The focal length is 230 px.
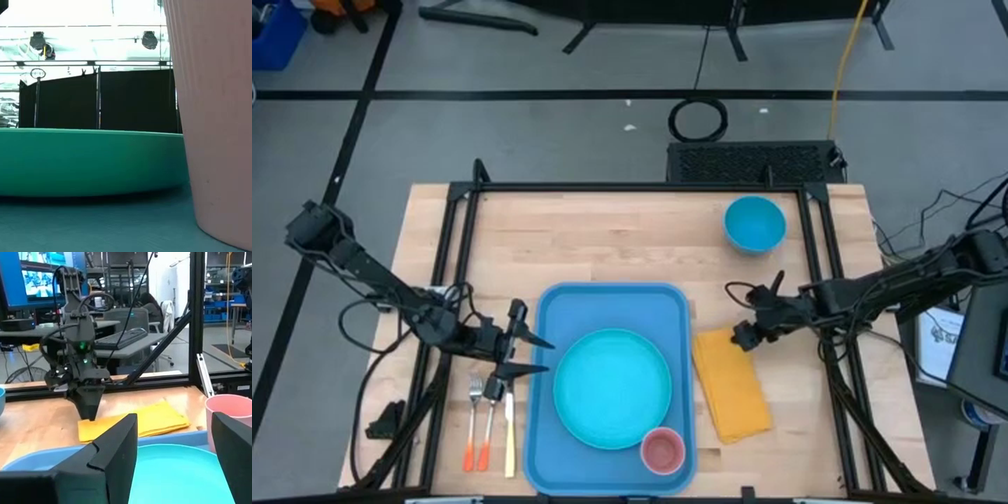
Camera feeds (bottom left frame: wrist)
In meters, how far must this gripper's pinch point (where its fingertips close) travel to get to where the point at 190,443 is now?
0.35

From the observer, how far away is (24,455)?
0.45 meters

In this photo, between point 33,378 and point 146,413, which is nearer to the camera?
point 146,413

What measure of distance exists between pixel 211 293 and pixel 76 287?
5.83 meters

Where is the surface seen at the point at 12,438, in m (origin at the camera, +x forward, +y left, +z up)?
(0.511, 0.242, -0.130)

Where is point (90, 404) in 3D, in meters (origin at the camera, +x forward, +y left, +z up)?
(0.515, 0.077, -0.058)

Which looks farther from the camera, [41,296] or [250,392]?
[41,296]

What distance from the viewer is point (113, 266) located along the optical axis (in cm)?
474.4

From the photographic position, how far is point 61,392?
0.71 meters

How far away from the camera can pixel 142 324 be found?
7.751 feet

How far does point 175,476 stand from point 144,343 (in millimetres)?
915

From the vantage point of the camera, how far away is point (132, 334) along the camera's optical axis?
4.225 feet

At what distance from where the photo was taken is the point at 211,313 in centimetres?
577.4

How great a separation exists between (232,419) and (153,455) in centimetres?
31.2

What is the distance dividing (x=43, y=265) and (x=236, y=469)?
1.39 metres

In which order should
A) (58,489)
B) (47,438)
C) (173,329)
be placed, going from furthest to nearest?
1. (173,329)
2. (47,438)
3. (58,489)

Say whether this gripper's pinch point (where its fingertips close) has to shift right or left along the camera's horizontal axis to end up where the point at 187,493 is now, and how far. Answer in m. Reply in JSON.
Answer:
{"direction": "right", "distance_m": 0.065}

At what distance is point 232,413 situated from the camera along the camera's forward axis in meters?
0.38

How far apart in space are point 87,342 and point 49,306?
93.9 cm

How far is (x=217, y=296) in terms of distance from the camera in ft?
18.36

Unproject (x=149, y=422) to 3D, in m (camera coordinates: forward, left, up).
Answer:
(0.513, -0.054, -0.101)

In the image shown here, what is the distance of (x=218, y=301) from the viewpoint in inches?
221.65

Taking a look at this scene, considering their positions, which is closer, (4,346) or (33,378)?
(4,346)

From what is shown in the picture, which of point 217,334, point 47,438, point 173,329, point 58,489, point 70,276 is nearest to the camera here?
point 58,489

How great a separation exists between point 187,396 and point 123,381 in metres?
0.21

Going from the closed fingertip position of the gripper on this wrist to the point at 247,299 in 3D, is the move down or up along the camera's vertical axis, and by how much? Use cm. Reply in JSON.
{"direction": "up", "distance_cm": 28.7}

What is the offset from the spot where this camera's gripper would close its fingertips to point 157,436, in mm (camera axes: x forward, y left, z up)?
(326, -40, -93)
